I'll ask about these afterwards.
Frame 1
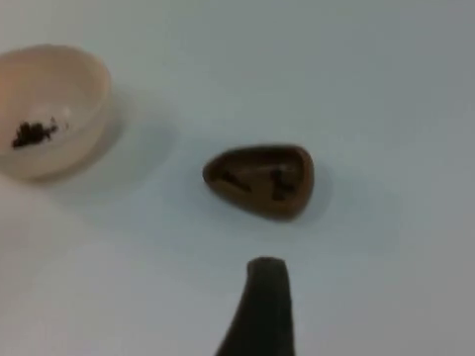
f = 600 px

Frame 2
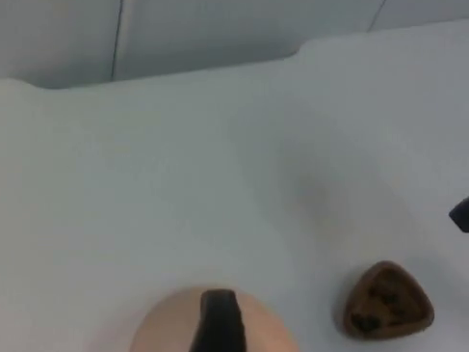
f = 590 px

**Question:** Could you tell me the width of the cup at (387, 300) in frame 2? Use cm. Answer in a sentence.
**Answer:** My estimate is 8.5 cm.

